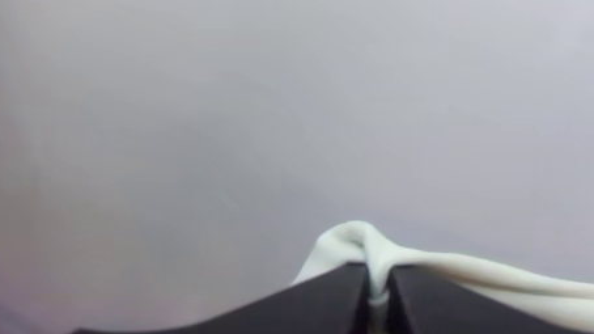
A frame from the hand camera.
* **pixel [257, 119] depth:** 17.8 inches
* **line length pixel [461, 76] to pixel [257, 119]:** 8.0 inches
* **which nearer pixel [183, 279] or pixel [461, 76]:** pixel [461, 76]
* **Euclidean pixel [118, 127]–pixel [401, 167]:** 12.4 inches
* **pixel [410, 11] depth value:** 15.2 inches
